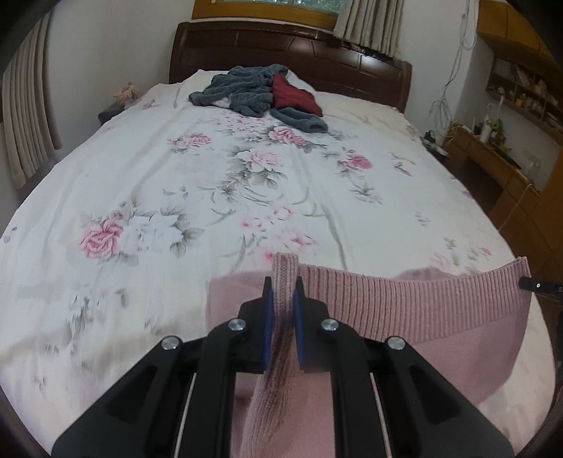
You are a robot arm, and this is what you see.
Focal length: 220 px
Am I right that the surface at (200,210) is closer to the camera than the surface at (178,292), or not?
no
Between the surface at (239,401) and the surface at (190,250), what's closest to the camera?
the surface at (239,401)
Can you tell how far the surface at (276,59) is from the camera?
110.3 centimetres
Based on this photo, what's the distance between the surface at (381,103) and the surface at (190,304)?
173.2 centimetres
